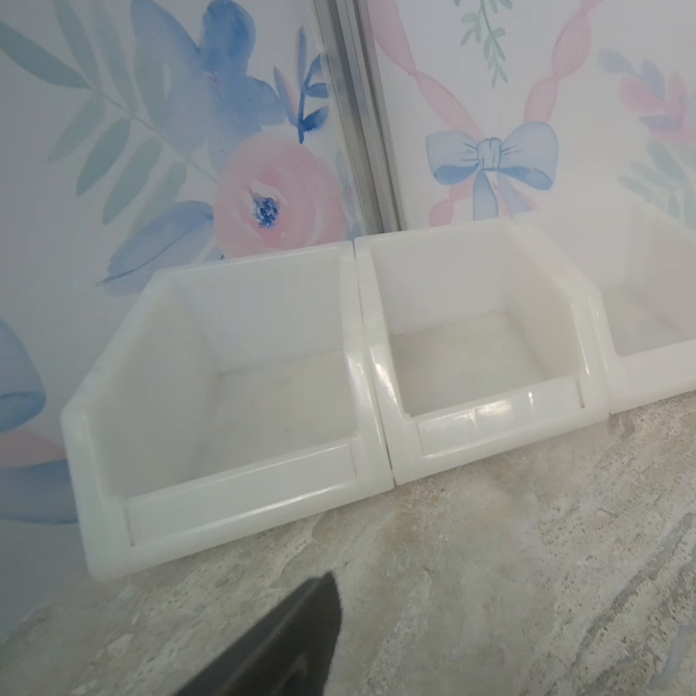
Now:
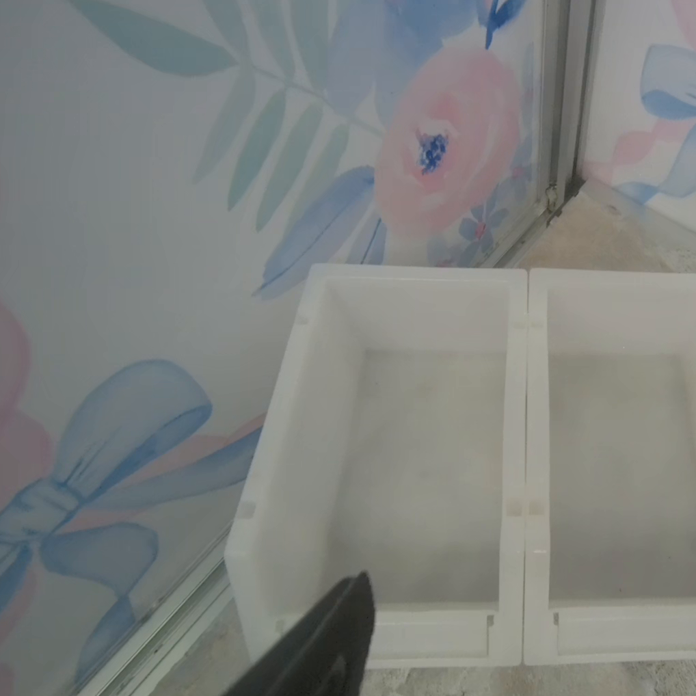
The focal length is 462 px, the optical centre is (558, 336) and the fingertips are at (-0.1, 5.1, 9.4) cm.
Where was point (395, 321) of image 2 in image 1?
[241, 319]
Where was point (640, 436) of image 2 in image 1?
[486, 359]
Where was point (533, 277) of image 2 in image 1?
[358, 242]
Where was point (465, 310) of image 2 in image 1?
[305, 290]
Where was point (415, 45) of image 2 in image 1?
[238, 123]
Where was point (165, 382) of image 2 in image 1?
out of view
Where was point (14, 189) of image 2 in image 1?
out of view
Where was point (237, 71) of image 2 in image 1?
[89, 93]
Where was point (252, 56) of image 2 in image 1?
[102, 86]
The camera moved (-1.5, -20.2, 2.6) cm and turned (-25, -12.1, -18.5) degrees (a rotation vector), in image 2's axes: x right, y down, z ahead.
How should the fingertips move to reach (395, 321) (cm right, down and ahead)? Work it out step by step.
In image 1: (241, 319)
Lens distortion: small
With the camera's turn undone = (241, 319) rotated by (25, 12.1, 18.5) degrees = (385, 23)
Parallax in y = 23 - 321 = -298 px
Pixels from centre = 23 - 336 = -313 px
Depth = (focal length * move down - pixels from centre * move ahead) / parallax = (462 * (-20.2) - (-313) * 2.6) / (-298) = (-9332.4 - (-813.8)) / (-298) = -8518.6 / (-298) = 28.6 cm
Right of the camera = (x - centre x) * depth / focal length = (395 - 558) * 28.6 / 462 = -10.1 cm
Down from the camera = (y - centre y) * depth / focal length = (321 - 336) * 28.6 / 462 = -0.9 cm
From the fingertips = (right, down, depth) - fingertips = (-10.1, -0.9, 28.6) - (-0.1, 5.1, 9.4) = (-10.0, -6.0, 19.2) cm
Between the fingers? no
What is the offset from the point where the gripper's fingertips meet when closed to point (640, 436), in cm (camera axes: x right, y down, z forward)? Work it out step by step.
In image 1: (486, 359)
Lens distortion: small
With the camera's turn undone = (486, 359) rotated by (25, 12.1, 18.5) degrees = (613, 142)
Parallax in y = 142 - 436 = -294 px
Pixels from centre = 142 - 336 = -194 px
Depth = (focal length * move down - pixels from centre * move ahead) / parallax = (462 * (-20.2) - (-194) * 2.6) / (-294) = (-9332.4 - (-504.4)) / (-294) = -8828 / (-294) = 30.0 cm
Right of the camera ≈ 5.4 cm
Down from the camera ≈ 6.1 cm
From the fingertips = (right, down, depth) - fingertips = (5.4, 6.1, 30.0) - (-0.1, 5.1, 9.4) = (5.5, 1.0, 20.6) cm
Between the fingers? no
